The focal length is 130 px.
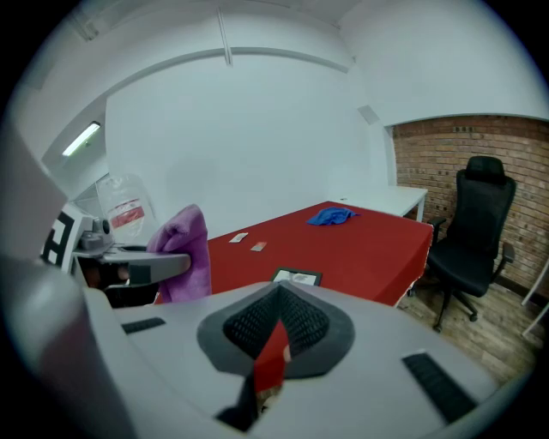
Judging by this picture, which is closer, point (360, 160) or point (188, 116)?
point (188, 116)

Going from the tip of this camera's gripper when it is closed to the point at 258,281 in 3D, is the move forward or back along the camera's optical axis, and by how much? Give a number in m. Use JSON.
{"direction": "forward", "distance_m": 0.296}

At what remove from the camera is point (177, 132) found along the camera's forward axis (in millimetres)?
637

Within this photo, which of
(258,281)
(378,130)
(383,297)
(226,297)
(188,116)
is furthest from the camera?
(378,130)

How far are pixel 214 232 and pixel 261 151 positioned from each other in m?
0.662

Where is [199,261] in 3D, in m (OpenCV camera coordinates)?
(-0.101, 0.058, 0.151)

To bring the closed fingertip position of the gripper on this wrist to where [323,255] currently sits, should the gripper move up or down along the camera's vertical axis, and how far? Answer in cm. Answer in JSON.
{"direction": "down", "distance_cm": 8.9}

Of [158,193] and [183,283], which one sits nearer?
[183,283]

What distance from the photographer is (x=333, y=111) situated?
0.932 metres

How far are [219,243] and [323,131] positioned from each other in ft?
3.900

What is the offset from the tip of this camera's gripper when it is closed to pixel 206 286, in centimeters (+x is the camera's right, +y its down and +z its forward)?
(-8.5, 3.8, 4.1)

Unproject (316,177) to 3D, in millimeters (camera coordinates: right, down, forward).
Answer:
(339, -338, 1019)

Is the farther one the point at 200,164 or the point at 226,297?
the point at 200,164

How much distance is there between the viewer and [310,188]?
3.345 feet

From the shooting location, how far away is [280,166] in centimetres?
90.7

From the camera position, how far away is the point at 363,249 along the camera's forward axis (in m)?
0.423

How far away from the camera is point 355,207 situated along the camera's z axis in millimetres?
812

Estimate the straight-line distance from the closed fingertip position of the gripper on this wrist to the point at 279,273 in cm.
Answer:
32.6

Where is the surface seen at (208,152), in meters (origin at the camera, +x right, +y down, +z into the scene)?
(-0.442, -0.428, 0.735)

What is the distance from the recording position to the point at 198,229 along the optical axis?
143 millimetres

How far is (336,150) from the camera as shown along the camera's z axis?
1.024m

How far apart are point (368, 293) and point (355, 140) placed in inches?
54.49

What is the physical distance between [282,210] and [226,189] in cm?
44.1

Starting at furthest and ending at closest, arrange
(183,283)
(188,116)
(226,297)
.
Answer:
(188,116)
(183,283)
(226,297)

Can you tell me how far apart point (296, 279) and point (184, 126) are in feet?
3.502

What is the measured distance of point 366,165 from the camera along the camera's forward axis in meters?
1.176

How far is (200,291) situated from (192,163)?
2.816 feet
